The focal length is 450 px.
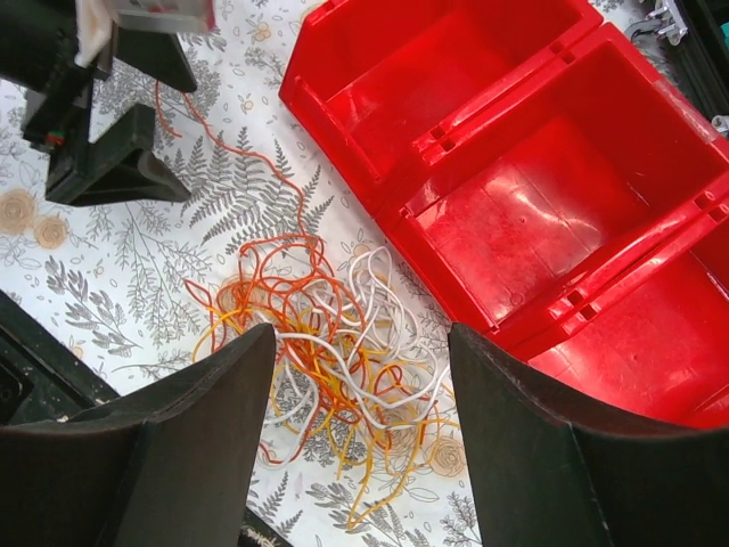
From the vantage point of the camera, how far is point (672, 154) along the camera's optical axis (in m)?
0.270

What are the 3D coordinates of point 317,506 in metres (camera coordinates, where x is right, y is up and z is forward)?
(-0.033, -0.159, 0.311)

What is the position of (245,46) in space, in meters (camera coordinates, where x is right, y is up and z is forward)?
(-0.101, 0.196, 0.374)

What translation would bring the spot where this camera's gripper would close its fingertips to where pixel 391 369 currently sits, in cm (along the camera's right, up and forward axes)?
(2.0, -4.6, 17.0)

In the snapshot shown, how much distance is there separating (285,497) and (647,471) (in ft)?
1.018

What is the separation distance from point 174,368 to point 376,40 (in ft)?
0.947

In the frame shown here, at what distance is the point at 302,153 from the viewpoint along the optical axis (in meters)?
0.354

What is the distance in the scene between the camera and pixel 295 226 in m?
0.345

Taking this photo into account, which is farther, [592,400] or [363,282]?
[363,282]

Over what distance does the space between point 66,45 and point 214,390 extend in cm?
20.9

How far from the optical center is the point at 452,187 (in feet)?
1.057

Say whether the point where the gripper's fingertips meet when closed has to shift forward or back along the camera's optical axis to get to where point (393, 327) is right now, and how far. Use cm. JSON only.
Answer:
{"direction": "forward", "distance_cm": 17.6}

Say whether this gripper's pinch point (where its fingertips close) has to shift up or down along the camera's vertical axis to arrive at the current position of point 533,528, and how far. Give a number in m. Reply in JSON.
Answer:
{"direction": "down", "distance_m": 0.024}

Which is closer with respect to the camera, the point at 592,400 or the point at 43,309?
the point at 592,400

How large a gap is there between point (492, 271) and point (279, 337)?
0.161m

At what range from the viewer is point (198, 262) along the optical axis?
0.348 metres

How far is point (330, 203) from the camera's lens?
1.132ft

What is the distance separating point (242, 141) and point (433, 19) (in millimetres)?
180

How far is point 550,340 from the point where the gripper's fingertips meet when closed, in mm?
144

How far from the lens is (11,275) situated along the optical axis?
36.3cm

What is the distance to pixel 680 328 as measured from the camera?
0.304 meters

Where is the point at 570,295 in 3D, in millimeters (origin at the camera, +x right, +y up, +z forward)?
(111, -9, 240)

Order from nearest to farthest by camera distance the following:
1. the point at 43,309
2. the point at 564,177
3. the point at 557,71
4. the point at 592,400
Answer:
the point at 592,400 → the point at 557,71 → the point at 564,177 → the point at 43,309

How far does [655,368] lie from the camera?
30.2cm

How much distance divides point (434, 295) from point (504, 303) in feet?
0.191

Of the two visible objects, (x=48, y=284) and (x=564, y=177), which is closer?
(x=564, y=177)

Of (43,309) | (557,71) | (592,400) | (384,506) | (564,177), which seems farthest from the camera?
(43,309)
